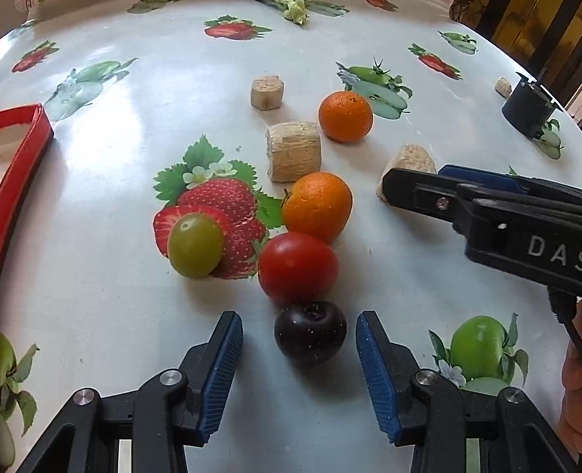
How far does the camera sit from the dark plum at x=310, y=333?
10.7 cm.
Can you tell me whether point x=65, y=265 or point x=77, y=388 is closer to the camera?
Point x=77, y=388.
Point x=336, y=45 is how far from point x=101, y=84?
24.6 cm.
